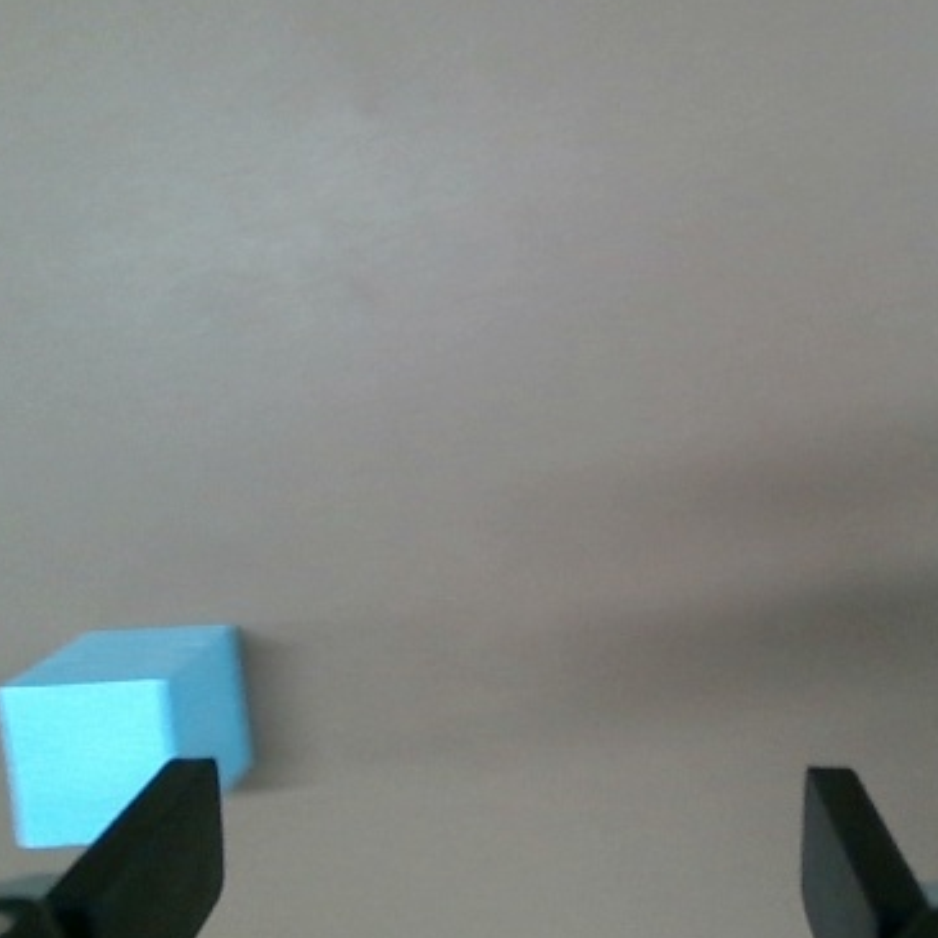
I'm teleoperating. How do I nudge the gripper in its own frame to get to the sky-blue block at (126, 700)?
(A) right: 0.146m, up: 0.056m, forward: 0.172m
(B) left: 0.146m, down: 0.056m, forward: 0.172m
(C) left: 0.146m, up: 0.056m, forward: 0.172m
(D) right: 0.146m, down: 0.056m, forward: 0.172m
(B)
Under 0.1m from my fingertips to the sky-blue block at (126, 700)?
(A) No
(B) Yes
(A)
